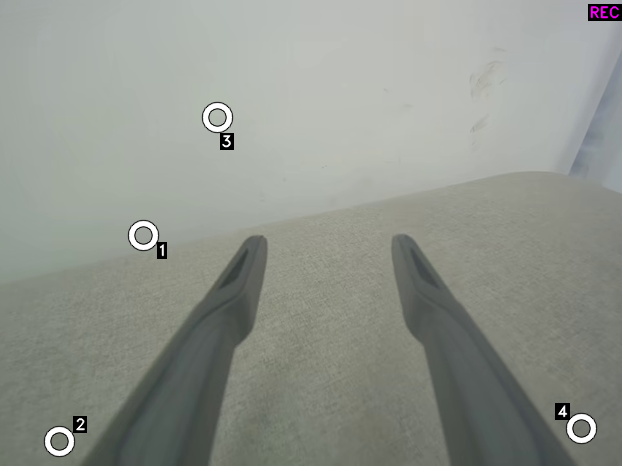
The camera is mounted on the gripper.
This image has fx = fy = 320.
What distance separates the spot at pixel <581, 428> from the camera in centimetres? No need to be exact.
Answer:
14
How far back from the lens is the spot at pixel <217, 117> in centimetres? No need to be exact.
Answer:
42
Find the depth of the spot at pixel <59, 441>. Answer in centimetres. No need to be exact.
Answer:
15
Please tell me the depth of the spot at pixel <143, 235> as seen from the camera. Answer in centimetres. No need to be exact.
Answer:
46
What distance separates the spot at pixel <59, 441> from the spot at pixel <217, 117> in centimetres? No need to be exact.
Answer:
37
